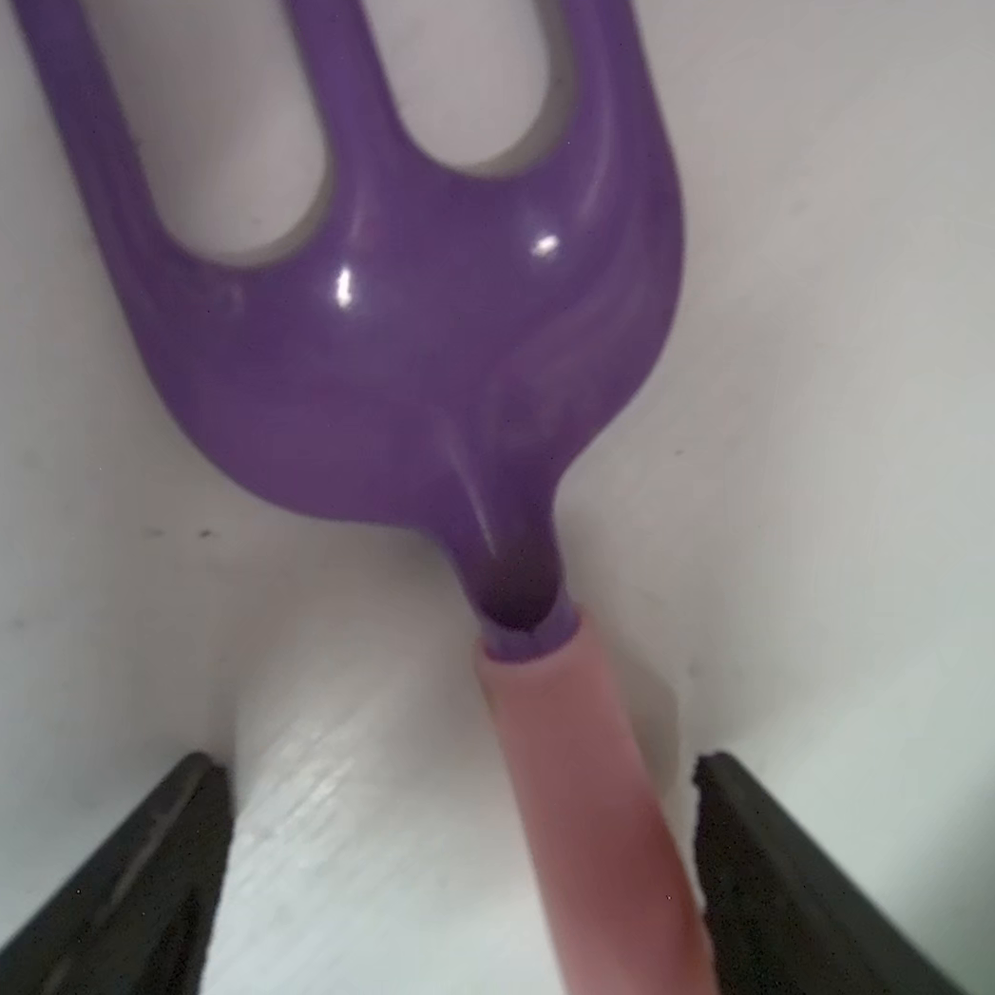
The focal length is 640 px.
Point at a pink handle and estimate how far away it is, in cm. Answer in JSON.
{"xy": [630, 939], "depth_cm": 8.2}
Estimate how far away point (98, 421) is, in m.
0.083
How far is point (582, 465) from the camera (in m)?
0.092
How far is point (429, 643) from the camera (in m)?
0.095
